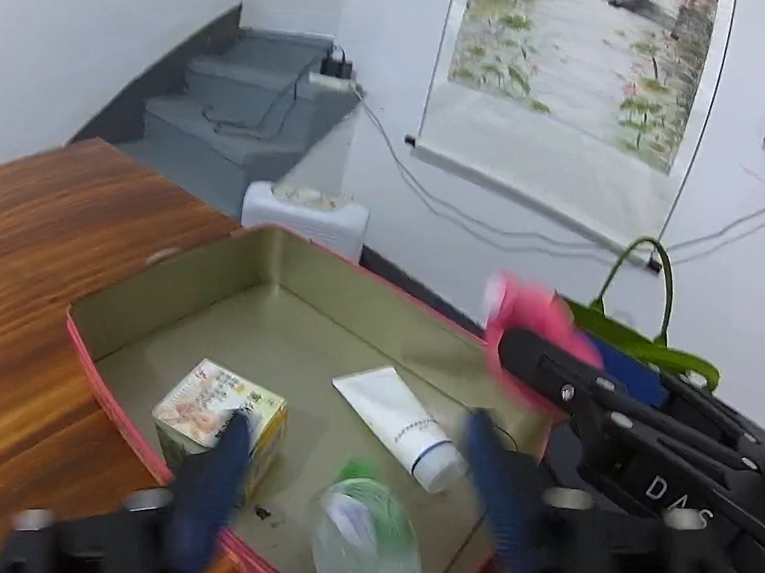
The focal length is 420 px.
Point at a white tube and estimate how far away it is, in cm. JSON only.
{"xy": [406, 421], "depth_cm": 22.8}
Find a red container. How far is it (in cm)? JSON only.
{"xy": [112, 407], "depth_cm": 16.2}
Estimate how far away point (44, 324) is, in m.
0.259
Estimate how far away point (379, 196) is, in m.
1.361
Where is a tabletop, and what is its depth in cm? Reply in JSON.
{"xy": [9, 250], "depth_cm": 31.7}
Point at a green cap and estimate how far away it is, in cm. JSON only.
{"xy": [360, 470], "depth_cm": 21.5}
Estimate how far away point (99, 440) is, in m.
0.204
